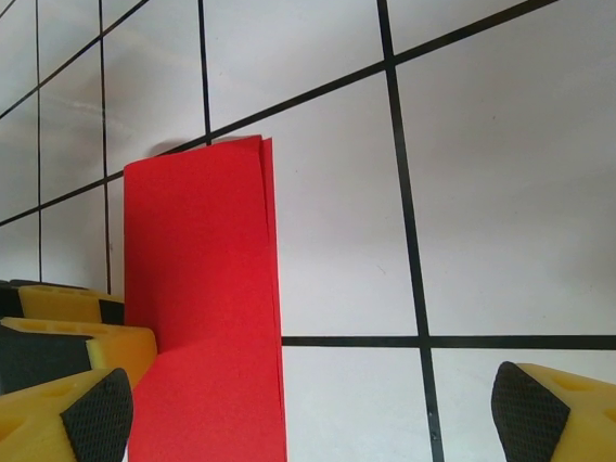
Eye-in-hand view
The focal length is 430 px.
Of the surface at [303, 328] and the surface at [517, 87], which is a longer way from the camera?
The surface at [303, 328]
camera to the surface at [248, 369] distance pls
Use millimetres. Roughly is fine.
Approximately 191 millimeters
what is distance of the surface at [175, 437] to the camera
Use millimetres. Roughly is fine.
Approximately 218 millimeters
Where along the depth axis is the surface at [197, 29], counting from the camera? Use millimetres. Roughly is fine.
Approximately 223 millimeters
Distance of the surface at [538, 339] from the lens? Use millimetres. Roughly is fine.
Approximately 124 millimeters
